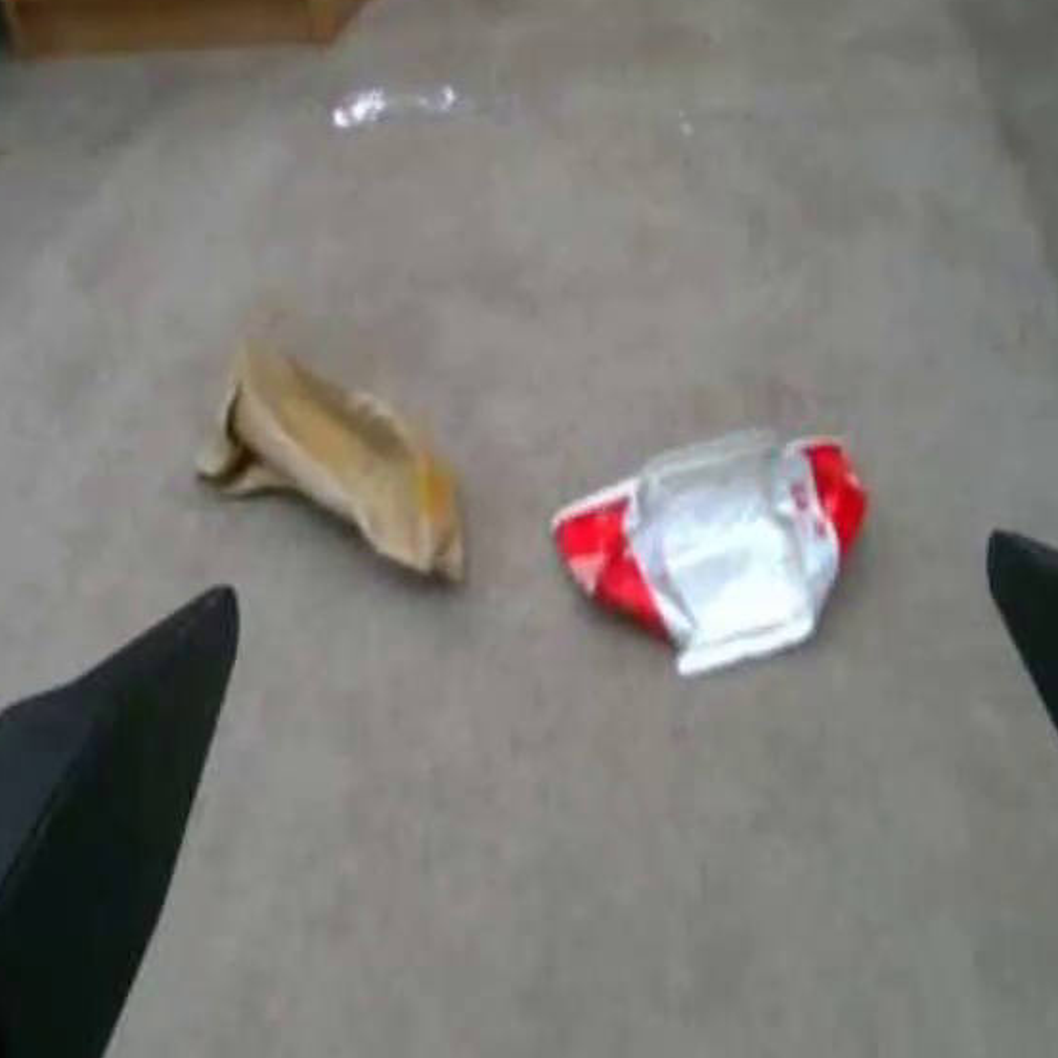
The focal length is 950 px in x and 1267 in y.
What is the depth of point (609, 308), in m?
0.654
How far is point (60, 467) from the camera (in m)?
0.593
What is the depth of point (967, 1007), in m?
0.340
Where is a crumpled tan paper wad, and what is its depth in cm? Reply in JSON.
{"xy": [335, 454], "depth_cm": 51.0}
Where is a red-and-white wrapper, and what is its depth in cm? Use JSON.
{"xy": [718, 540], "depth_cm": 46.0}
